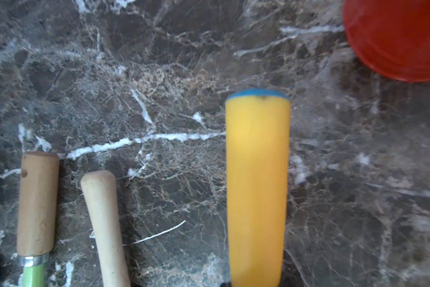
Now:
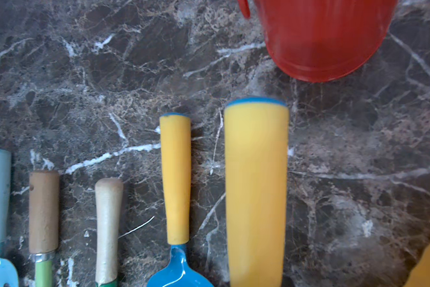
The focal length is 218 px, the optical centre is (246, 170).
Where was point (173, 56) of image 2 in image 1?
[222, 28]
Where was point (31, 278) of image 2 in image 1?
[14, 283]
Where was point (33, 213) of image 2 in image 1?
[25, 205]
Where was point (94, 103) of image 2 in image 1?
[111, 75]
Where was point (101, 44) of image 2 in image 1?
[124, 2]
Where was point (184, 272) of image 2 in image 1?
out of view
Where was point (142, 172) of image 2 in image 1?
[173, 167]
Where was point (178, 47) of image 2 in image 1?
[230, 18]
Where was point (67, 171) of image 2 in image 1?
[70, 155]
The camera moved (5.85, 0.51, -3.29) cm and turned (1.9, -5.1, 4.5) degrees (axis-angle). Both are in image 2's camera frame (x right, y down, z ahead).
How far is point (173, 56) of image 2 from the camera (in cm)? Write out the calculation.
Match in image 1: (222, 28)
Lens distortion: small, but non-square pixels can throw off triangulation
Depth by eye ≈ 20.8 cm
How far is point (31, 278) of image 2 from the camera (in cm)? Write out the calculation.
Match in image 1: (14, 283)
Lens distortion: small, but non-square pixels can throw off triangulation
Depth by eye ≈ 25.3 cm
